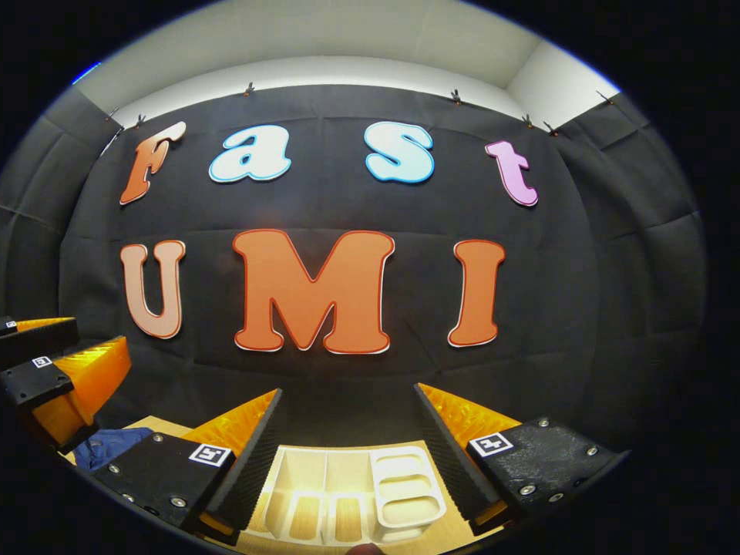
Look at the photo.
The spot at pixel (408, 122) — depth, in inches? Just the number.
23.1
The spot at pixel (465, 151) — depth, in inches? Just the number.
23.7
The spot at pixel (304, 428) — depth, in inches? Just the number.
20.3
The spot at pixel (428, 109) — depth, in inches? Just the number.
23.8
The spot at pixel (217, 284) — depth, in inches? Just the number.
19.2
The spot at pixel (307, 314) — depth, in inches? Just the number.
19.7
